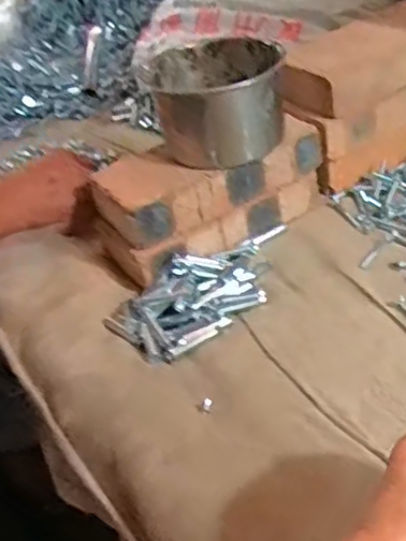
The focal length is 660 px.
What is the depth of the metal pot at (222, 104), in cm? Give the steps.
Edge pixels: (144, 79), (280, 79)
Actual span ≈ 14.5 cm
Apparent span = 280 - 144 = 136 px
Depth = focal length · actual span / apparent span = 660 · 14.5 / 136 = 70.4 cm
